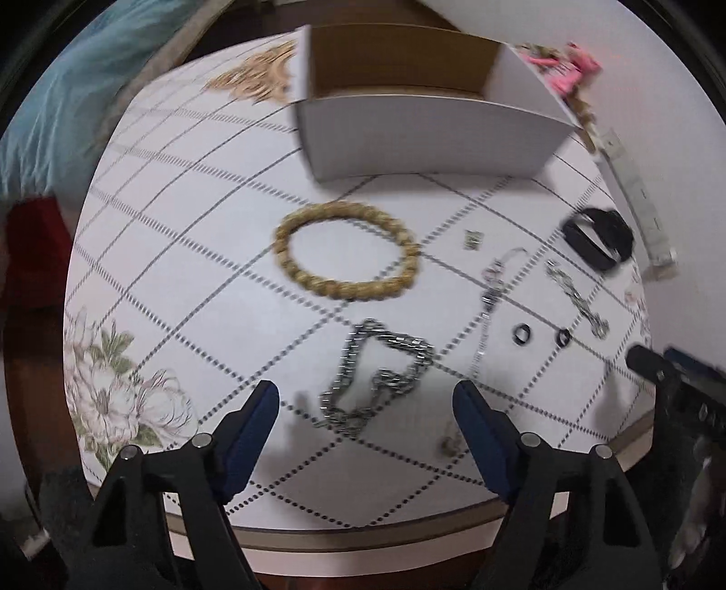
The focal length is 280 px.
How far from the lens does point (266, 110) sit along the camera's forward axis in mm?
188

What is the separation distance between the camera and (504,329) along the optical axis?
0.16m

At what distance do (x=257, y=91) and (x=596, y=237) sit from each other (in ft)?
1.13

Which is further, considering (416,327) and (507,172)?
(507,172)

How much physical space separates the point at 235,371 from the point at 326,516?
0.10 metres

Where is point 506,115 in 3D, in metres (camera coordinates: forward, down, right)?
(0.118, -0.112, 0.083)

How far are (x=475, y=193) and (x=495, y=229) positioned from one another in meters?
0.03

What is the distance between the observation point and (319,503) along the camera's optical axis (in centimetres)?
13.4

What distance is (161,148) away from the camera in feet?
0.59

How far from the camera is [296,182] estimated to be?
17.3 cm

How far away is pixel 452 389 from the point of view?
0.15 meters

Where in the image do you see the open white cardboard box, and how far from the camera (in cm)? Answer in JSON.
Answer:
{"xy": [426, 122], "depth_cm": 12.8}

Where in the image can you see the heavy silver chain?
(376, 371)

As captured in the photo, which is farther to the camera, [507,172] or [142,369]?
[507,172]

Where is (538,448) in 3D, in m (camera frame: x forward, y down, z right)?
(0.067, 0.044, 0.054)

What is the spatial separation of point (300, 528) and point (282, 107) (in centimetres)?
31.9

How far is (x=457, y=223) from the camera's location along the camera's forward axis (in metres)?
0.17

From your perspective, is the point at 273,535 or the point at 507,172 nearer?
the point at 273,535

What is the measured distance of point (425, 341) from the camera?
0.15 metres
